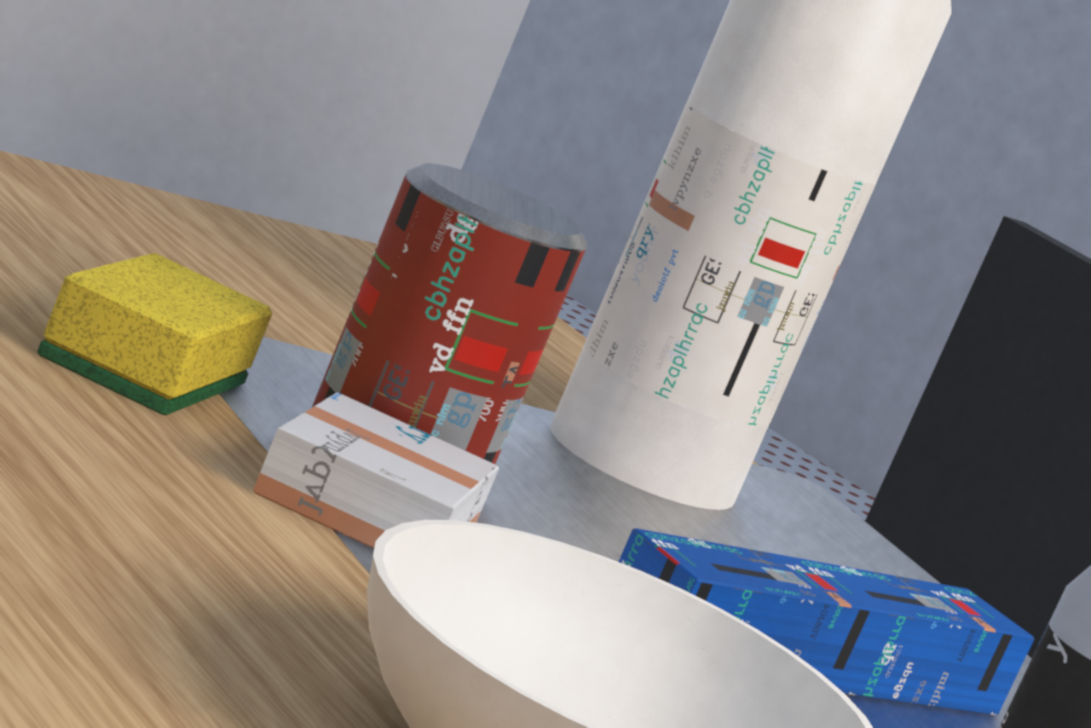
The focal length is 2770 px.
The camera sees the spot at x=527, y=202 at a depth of 106.6 centimeters.
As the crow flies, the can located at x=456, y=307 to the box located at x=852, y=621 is 18.5 centimeters.
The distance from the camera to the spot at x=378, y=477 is 95.4 centimeters.
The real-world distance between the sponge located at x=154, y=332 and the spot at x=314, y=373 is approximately 15.0 centimeters.
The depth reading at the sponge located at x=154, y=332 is 100.3 centimeters.
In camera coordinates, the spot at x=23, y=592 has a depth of 79.6 centimeters.
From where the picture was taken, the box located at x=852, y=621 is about 100.3 centimeters away.
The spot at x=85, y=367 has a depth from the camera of 101.1 centimeters.
